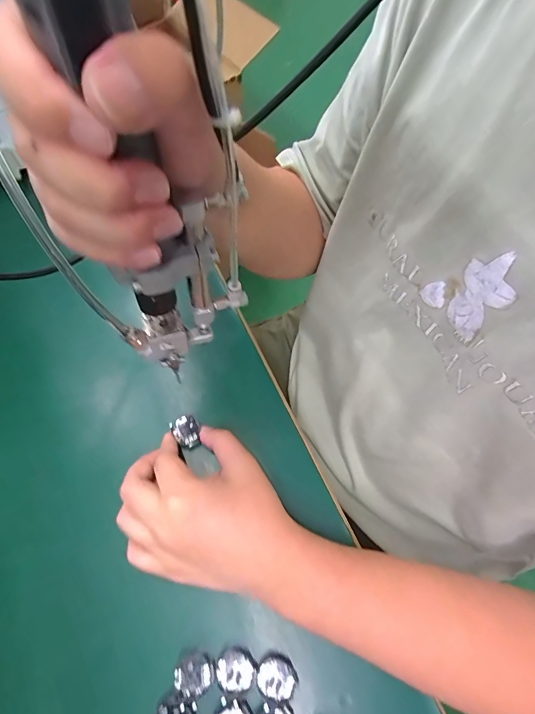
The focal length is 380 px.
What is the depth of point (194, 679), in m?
0.269
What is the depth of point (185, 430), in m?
0.340
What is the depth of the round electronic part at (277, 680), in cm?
27.2
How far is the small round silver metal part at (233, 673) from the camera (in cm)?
27.4
